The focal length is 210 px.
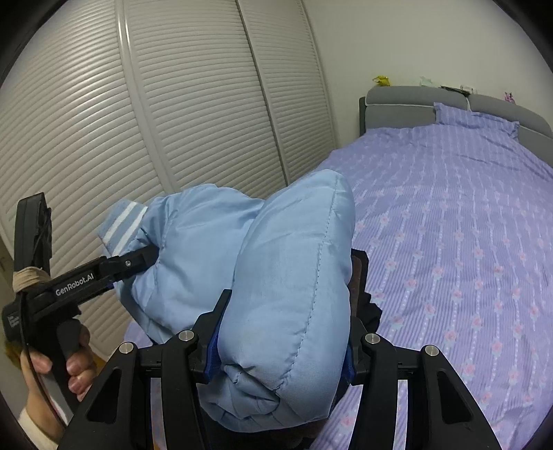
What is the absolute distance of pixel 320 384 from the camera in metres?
0.063

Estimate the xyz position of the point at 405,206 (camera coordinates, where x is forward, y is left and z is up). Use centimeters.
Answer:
(48.8, -33.0, 8.2)

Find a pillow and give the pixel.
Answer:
[474, 114]

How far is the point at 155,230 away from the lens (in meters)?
0.153

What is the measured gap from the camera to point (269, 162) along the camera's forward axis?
141.0cm

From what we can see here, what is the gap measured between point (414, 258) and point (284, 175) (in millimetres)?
1310

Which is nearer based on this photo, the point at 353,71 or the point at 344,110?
the point at 353,71

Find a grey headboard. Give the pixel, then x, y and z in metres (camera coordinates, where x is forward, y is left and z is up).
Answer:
(397, 100), at (1.175, -0.882, 1.027)

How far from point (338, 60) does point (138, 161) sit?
184.4cm

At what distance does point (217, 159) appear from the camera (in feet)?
3.647

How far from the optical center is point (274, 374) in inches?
2.61

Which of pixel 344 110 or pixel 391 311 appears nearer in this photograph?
pixel 391 311

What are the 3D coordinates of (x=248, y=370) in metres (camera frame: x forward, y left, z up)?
(0.070, 0.012, -0.051)

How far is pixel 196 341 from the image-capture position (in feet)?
0.239

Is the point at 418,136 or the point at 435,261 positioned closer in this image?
the point at 435,261

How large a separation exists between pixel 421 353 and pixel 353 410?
225mm

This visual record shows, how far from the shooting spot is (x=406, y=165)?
70.0cm

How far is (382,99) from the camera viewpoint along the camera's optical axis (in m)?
1.257

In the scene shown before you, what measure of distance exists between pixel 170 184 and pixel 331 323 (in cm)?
105.4

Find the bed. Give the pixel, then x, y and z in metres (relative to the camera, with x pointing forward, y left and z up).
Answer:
(449,225), at (0.387, -0.402, 0.030)
